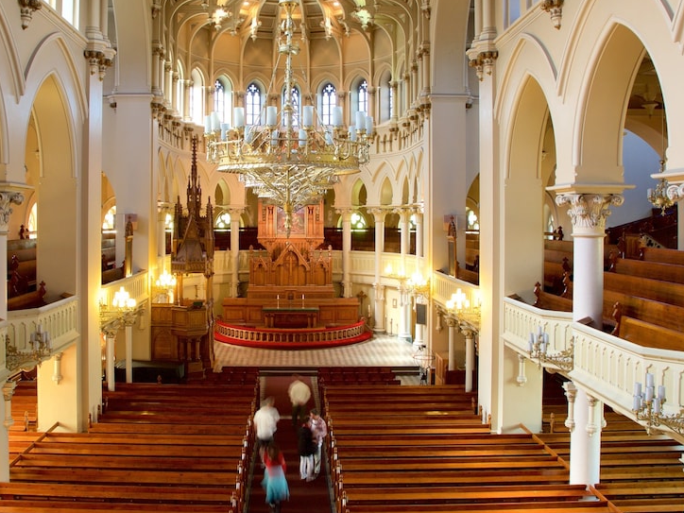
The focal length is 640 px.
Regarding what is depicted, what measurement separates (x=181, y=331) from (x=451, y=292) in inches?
340

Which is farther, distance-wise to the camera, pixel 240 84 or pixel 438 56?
pixel 240 84

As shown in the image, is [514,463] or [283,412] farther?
[283,412]

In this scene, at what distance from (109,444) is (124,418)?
8.91 ft

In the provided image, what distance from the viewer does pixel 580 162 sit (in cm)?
1091

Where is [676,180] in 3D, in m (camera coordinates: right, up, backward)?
(3.98, 0.90, -8.04)

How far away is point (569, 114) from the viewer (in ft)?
36.9

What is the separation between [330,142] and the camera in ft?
45.3

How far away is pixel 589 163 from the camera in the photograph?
10.9m

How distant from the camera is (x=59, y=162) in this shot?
543 inches

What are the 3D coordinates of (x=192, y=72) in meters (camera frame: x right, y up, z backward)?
(-6.53, 8.03, -27.62)

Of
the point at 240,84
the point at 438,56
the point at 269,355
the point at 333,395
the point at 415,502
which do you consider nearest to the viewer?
the point at 415,502

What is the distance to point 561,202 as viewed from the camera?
36.3ft

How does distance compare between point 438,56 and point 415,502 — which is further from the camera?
point 438,56

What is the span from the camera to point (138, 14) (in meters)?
19.7

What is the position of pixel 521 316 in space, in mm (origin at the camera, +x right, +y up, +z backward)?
(3634, -1229, -13424)

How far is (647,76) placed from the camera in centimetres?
1913

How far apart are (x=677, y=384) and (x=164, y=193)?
1901cm

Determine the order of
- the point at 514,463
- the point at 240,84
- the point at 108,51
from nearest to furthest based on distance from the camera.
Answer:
the point at 514,463 → the point at 108,51 → the point at 240,84

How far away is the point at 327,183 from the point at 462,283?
462 centimetres

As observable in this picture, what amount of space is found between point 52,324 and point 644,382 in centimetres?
1044

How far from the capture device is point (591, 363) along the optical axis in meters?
10.6

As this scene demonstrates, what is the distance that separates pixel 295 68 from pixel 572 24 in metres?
20.7
